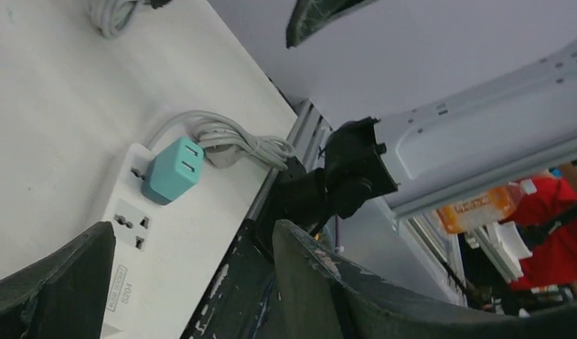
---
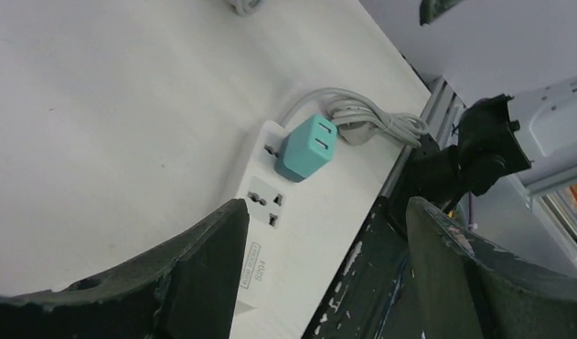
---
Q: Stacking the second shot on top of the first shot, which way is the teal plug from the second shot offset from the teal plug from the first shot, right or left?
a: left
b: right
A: b: right
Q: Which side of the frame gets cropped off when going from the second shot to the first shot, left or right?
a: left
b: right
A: a: left
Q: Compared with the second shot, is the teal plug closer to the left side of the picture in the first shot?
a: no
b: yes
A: b: yes
